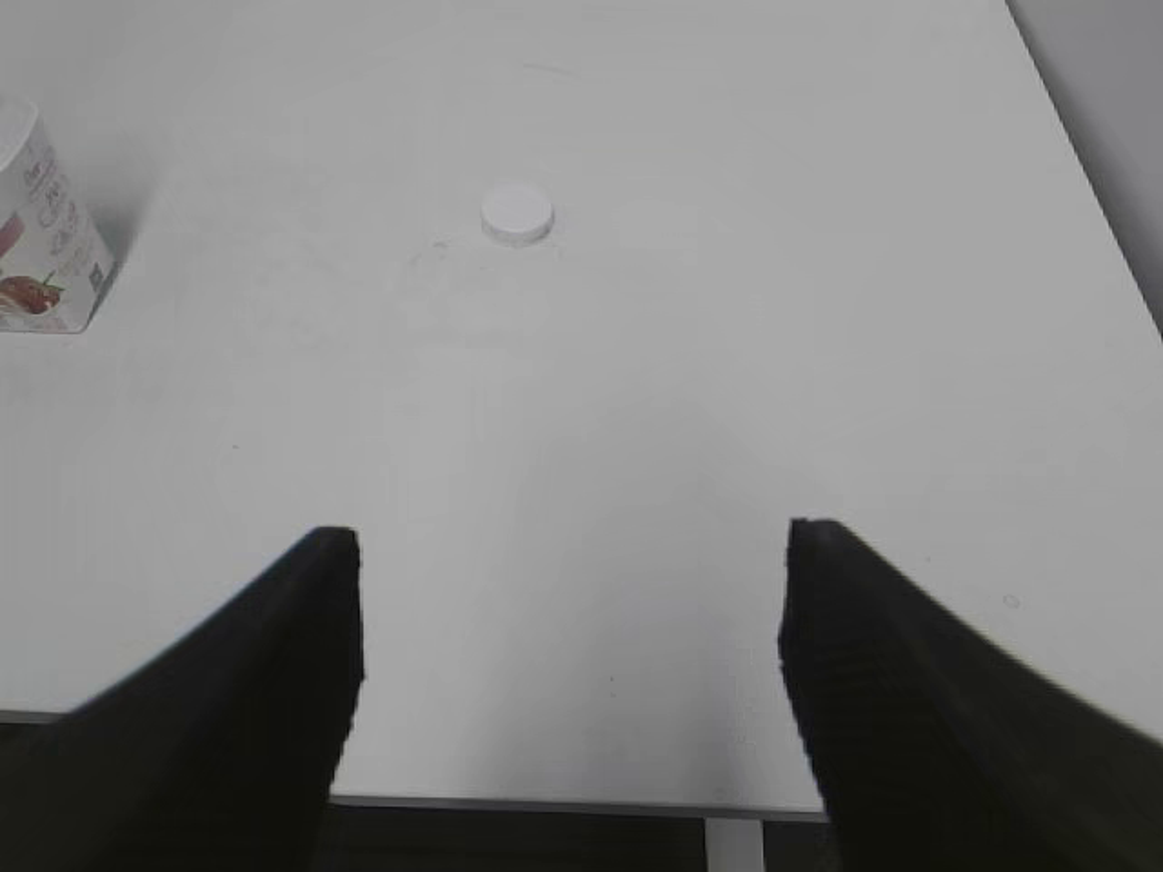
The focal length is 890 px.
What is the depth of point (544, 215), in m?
0.465
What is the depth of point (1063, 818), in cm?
6.0
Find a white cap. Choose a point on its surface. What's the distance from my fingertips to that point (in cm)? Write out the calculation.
Where the fingertips would meet: pixel (577, 589), depth ≈ 12.1 cm
White cap: pixel (515, 209), depth ≈ 46.6 cm
Forward = object depth - fingertip depth = 46.6 - 12.1 = 34.5 cm
Right of the fingertips ≈ -3.6 cm
Down from the fingertips ≈ -12.6 cm
Straight-line distance = sqrt(forward^2 + right^2 + down^2) = sqrt(34.5^2 + (-3.6)^2 + (-12.6)^2) = 36.9 cm
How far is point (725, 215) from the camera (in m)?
0.479
